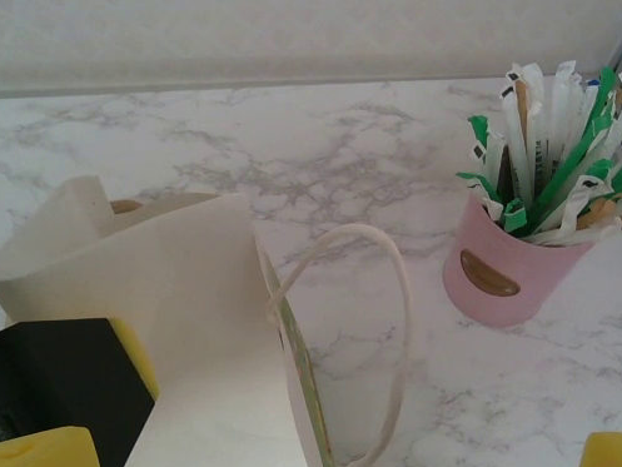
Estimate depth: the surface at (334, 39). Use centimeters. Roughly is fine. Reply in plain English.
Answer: The surface at (334, 39) appears at a camera distance of 63 cm.
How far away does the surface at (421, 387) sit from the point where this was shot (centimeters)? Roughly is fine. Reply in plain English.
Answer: The surface at (421, 387) is at a depth of 45 cm.
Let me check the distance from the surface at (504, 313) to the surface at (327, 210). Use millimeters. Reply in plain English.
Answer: Measured in 3D, the distance from the surface at (504, 313) to the surface at (327, 210) is 221 mm.
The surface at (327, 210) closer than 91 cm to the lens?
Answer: yes
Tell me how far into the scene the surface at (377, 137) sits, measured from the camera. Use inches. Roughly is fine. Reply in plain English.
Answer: Looking through the camera, the surface at (377, 137) is about 24 in away.
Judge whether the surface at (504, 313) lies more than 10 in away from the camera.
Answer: yes
